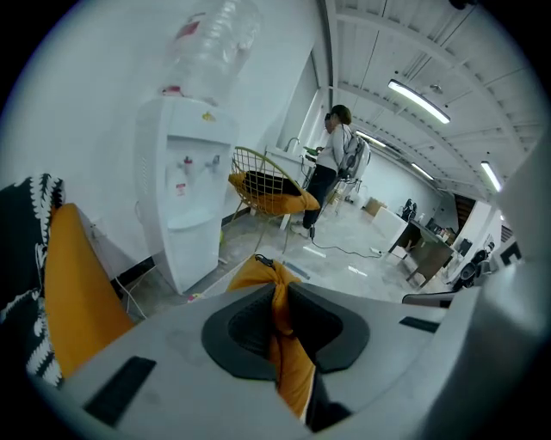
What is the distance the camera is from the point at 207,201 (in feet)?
1.573

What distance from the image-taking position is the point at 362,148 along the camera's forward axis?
93.2 cm

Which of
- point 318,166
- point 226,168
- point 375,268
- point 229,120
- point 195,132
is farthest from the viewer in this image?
point 375,268

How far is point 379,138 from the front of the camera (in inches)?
134.74

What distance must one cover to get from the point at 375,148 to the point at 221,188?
608.8 centimetres

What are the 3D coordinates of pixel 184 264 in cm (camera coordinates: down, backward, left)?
(19.6, -48.7, 41.5)

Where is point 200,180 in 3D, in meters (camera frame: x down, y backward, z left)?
(-0.140, -0.402, 0.272)

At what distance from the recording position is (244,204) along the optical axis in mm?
1390

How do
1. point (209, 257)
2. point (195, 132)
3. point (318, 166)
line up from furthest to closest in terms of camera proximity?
point (318, 166) → point (209, 257) → point (195, 132)

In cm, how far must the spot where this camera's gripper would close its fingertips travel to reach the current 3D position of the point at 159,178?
40.0

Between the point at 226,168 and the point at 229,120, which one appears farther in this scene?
the point at 226,168

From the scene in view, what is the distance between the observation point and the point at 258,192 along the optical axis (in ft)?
1.970

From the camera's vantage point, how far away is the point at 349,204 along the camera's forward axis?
454.7cm

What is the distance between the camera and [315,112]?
94.58 inches

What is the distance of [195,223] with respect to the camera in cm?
44.0

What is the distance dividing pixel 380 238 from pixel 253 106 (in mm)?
3227

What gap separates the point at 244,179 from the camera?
61.0 centimetres

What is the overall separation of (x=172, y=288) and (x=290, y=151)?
6.132 ft

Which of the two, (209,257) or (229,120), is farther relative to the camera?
(209,257)

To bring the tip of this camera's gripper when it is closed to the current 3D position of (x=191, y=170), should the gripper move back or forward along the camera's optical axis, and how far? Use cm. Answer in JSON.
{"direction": "forward", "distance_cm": 23.7}

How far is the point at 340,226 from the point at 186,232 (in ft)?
7.650

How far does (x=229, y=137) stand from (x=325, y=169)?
0.985 meters

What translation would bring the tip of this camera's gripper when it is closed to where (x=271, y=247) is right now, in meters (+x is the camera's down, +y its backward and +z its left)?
(0.100, -0.593, 0.047)

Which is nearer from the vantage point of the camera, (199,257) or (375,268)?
(199,257)

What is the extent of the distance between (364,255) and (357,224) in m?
1.366

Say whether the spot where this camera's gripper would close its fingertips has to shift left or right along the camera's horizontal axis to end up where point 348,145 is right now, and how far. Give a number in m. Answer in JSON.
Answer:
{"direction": "right", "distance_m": 0.607}

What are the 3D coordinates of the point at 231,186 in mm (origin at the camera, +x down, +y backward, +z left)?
(-277, -1029, 395)
